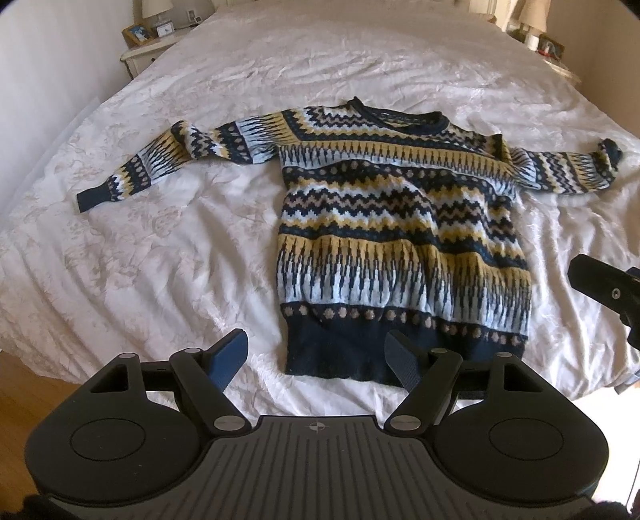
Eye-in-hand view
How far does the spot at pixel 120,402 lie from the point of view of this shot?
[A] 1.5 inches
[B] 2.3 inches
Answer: [B]
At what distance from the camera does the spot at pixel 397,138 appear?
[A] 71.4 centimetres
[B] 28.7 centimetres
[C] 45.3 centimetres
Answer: [C]
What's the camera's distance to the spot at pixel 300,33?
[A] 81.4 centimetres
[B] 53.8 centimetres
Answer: [A]
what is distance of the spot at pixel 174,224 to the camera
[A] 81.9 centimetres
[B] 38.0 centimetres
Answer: [B]
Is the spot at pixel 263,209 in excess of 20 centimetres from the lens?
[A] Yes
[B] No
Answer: [A]
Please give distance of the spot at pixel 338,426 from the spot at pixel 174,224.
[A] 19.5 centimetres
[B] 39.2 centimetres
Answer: [B]
